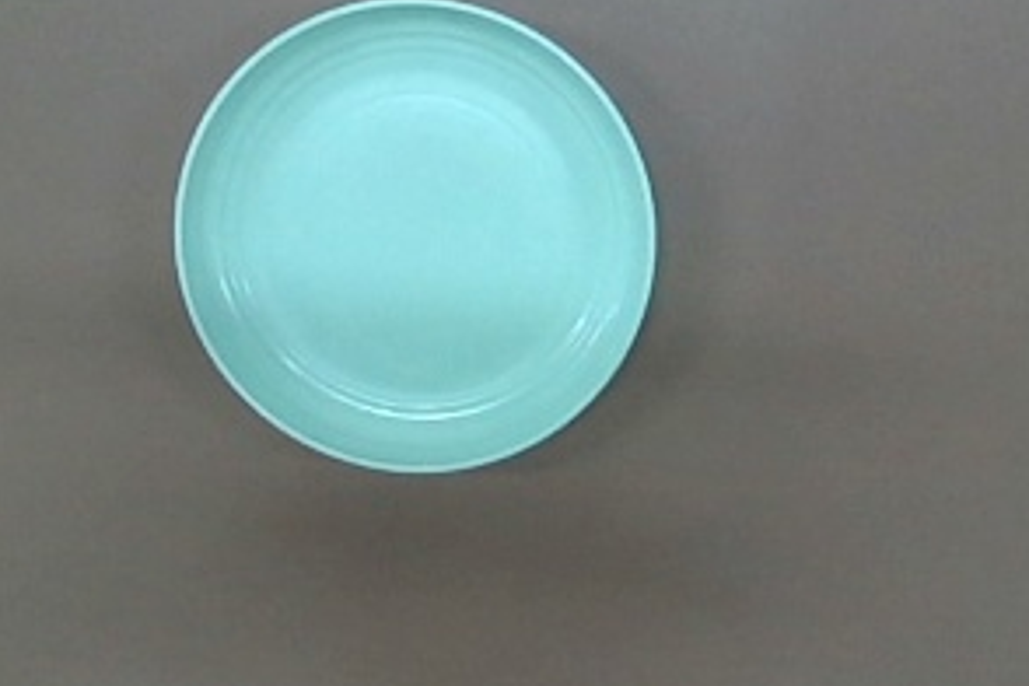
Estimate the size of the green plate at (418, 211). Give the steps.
Physical size ≈ 19.7 cm
Opposite edges: (176, 236), (652, 236)
Size in the image = 652 - 176 = 476 px
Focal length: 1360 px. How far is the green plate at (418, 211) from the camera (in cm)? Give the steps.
Distance from the camera = focal length · physical size / size in the image = 1360 · 19.7 / 476 = 56.3 cm
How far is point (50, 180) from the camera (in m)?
0.580
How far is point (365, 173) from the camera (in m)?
0.575
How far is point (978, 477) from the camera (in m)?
0.608
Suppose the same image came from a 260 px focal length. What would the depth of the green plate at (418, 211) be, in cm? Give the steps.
Distance from the camera = focal length · physical size / size in the image = 260 · 19.7 / 476 = 10.8 cm
